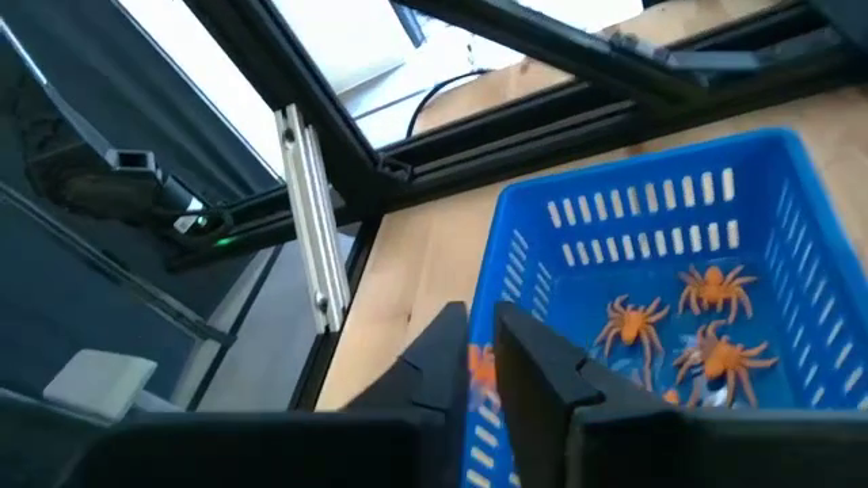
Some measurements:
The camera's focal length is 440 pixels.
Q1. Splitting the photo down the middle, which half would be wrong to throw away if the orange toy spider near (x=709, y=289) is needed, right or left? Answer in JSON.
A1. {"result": "right"}

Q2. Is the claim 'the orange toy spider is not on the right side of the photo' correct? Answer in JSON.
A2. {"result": "no"}

